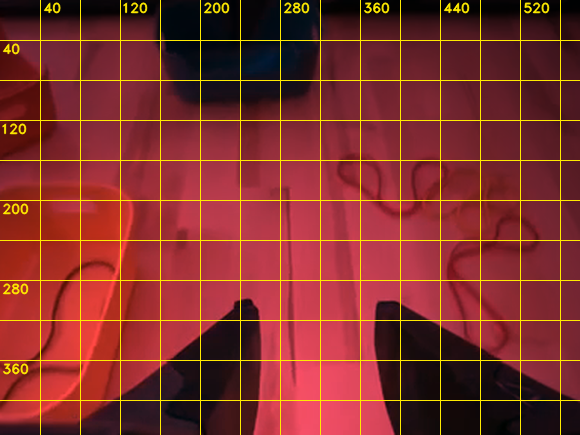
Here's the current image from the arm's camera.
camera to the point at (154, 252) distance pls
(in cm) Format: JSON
{"answer_cm": 36}

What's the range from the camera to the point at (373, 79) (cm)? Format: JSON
{"answer_cm": 51}

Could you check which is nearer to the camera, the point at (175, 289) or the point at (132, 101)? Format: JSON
{"answer": "point at (175, 289)"}

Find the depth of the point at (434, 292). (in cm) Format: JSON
{"answer_cm": 34}

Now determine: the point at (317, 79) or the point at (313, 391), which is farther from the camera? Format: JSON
{"answer": "point at (317, 79)"}

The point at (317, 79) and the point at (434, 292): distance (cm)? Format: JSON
{"answer_cm": 26}

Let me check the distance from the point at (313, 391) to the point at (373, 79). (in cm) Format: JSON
{"answer_cm": 33}

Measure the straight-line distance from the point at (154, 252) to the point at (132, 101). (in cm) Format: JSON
{"answer_cm": 19}

